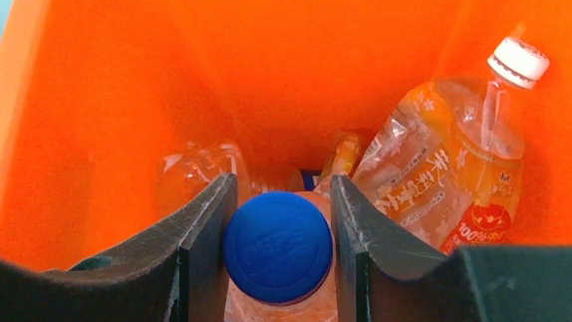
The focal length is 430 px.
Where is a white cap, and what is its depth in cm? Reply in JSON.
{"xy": [516, 62], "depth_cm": 25.4}
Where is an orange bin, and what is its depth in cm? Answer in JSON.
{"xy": [243, 17], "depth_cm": 26.1}
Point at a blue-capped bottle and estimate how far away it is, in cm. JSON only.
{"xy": [278, 236], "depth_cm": 11.5}
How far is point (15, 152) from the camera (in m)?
0.160
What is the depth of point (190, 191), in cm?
26.8
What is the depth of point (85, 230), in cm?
19.0
